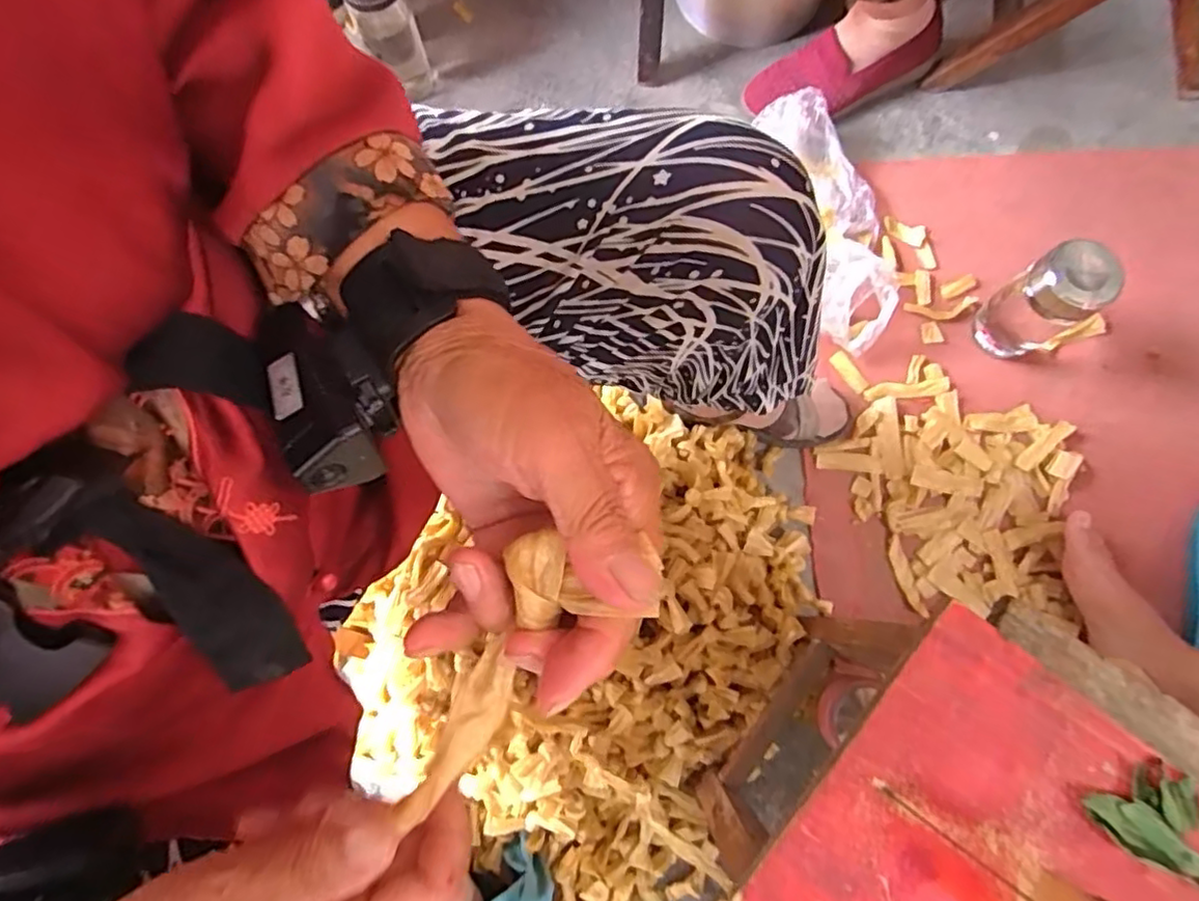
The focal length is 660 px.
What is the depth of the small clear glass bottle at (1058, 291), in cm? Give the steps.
Edges: (984, 351), (1112, 252)
Real size ≈ 17.6 cm
Size in pixels = √((1112 − 984)² + (351 − 252)²) = 162 px
Depth = focal length × real size ÷ size in pixels = 660 × 17.6 ÷ 162 = 71.7 cm
